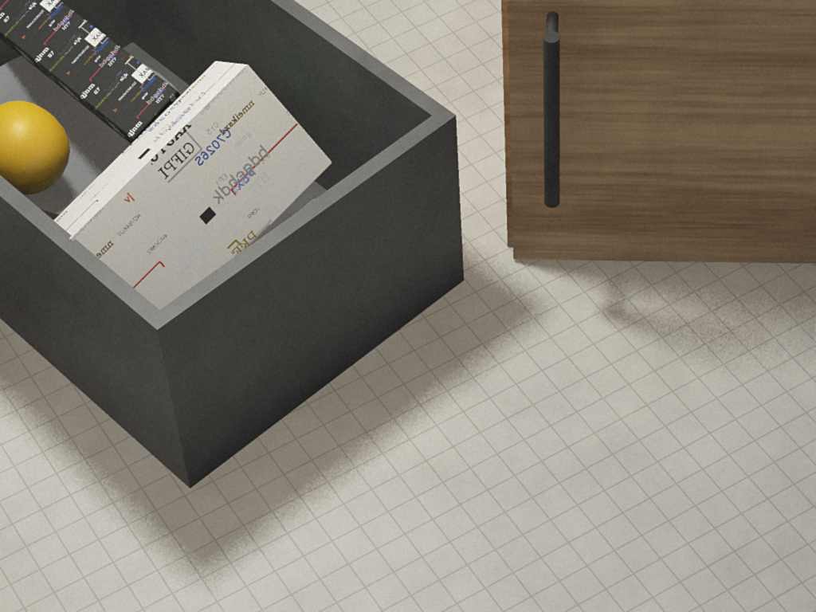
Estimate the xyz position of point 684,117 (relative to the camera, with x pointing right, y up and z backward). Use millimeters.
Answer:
(187, 127, -1577)

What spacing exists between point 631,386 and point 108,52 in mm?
434

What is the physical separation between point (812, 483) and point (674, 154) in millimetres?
243

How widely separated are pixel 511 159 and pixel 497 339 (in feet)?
0.428

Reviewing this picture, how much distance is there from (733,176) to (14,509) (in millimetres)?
544

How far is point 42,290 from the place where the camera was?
62.26 inches

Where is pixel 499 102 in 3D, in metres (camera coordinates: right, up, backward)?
(0.071, 0.158, -1.808)

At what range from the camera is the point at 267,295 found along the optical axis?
152.1cm

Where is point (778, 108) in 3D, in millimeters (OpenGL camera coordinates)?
(249, 132, -1565)

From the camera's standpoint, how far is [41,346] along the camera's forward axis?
165.4 centimetres

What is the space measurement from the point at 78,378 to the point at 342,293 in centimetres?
20.1

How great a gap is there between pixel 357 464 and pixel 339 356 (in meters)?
0.082

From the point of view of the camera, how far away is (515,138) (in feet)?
5.258

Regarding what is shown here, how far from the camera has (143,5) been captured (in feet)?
5.946

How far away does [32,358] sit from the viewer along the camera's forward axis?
1.666 m

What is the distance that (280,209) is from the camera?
1564 mm

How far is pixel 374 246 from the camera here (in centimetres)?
158.2

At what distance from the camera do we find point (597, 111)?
1.578 metres

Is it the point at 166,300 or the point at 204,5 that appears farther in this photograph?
the point at 204,5
